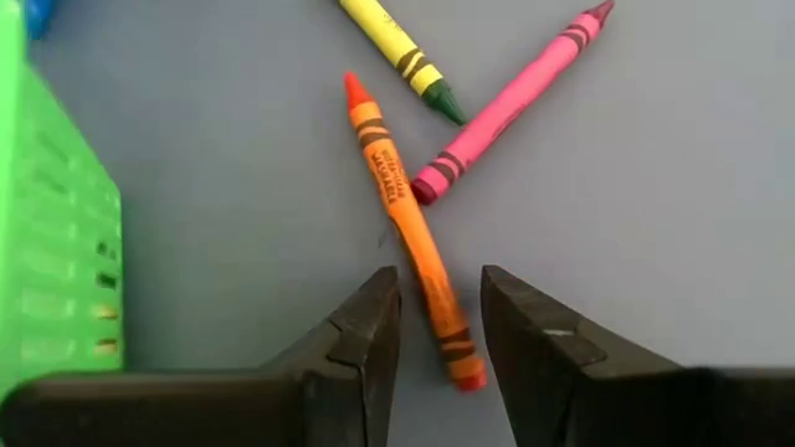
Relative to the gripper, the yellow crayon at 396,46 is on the left.
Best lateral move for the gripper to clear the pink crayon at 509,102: left.
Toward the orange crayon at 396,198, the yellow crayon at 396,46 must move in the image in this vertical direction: down.
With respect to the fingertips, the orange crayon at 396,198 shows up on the left side of the frame.
